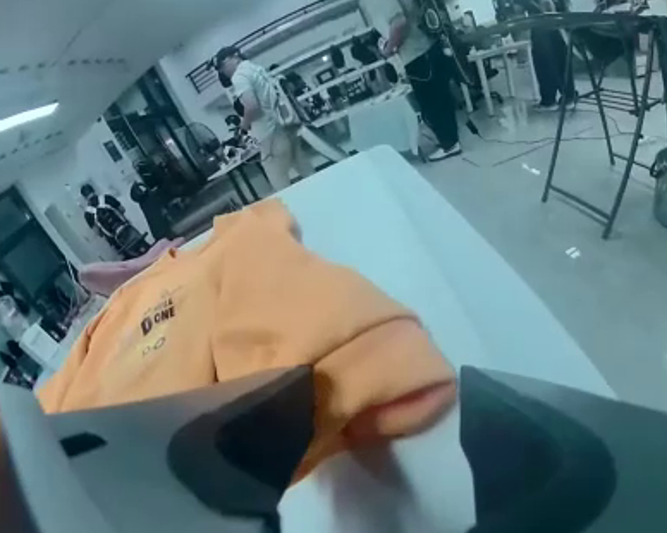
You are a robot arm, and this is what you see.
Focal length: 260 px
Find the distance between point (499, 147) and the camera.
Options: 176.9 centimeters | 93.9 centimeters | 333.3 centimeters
176.9 centimeters
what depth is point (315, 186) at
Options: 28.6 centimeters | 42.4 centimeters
42.4 centimeters
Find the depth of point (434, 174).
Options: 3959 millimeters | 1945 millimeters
1945 millimeters
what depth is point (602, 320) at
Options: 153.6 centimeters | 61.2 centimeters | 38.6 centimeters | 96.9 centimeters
61.2 centimeters
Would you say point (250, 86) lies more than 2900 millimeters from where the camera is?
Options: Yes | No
No
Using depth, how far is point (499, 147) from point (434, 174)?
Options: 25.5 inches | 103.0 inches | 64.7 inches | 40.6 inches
25.5 inches
